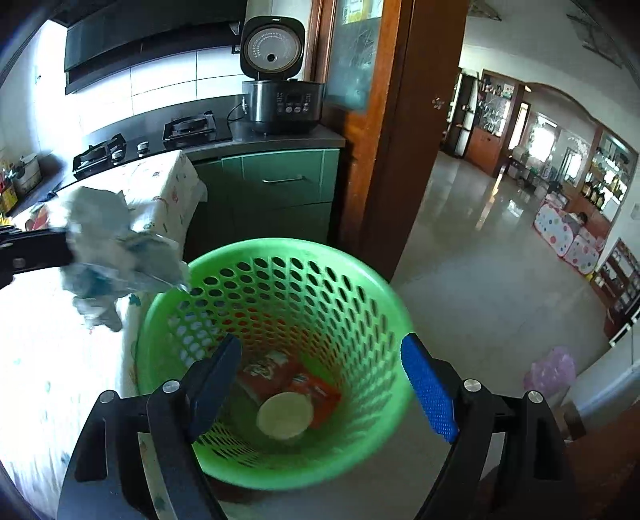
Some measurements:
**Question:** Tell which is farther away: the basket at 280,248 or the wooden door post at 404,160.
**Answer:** wooden door post

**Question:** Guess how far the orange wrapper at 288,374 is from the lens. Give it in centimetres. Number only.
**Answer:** 36.9

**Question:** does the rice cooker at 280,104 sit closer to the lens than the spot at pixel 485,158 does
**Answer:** yes

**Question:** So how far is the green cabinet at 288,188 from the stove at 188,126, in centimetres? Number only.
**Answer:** 46.3

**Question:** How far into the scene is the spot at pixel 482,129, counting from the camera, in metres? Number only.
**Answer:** 3.262

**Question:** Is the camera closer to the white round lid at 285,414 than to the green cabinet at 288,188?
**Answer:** yes

